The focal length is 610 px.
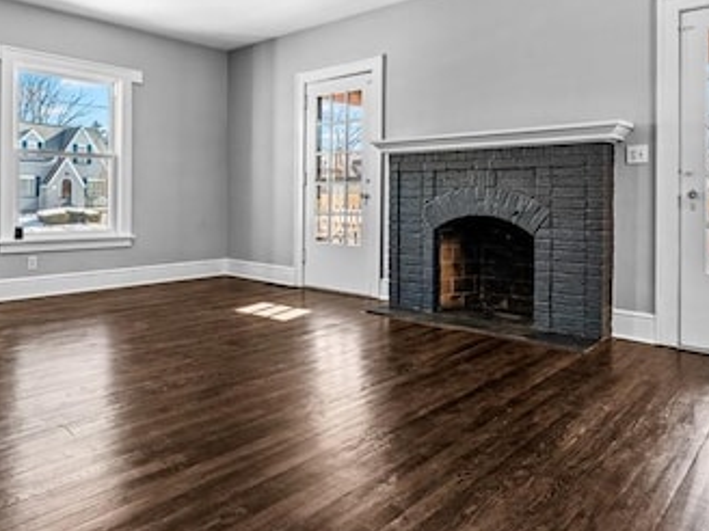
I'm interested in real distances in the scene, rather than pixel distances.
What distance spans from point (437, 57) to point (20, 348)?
149 inches

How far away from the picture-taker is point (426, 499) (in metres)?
1.94

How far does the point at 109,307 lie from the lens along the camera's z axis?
187 inches

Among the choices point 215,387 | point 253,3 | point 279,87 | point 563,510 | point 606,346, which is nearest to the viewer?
point 563,510

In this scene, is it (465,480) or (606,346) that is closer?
(465,480)

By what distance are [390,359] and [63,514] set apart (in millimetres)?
2085

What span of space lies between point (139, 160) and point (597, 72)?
4.14 metres

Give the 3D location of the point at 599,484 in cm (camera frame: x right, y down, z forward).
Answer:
(75, 68, 213)

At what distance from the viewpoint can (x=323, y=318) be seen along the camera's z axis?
4602 millimetres

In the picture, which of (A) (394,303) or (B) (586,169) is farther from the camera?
(A) (394,303)

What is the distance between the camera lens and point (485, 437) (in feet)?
8.08

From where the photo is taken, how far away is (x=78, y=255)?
17.8 ft

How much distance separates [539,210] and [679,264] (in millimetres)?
862

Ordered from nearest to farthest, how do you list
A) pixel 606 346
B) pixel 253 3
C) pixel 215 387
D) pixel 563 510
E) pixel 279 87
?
pixel 563 510, pixel 215 387, pixel 606 346, pixel 253 3, pixel 279 87

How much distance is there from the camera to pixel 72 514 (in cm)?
170

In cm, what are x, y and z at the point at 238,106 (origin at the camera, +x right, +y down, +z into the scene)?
(-131, -178, 660)

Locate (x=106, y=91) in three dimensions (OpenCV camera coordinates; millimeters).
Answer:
(-2446, -1715, 5624)

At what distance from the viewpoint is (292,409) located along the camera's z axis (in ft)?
8.67

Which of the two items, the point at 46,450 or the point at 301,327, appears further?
the point at 301,327

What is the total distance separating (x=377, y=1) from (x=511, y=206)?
83.9 inches

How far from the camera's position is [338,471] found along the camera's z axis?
208 cm

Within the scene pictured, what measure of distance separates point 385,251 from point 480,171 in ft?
4.01

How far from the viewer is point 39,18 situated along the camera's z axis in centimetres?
490
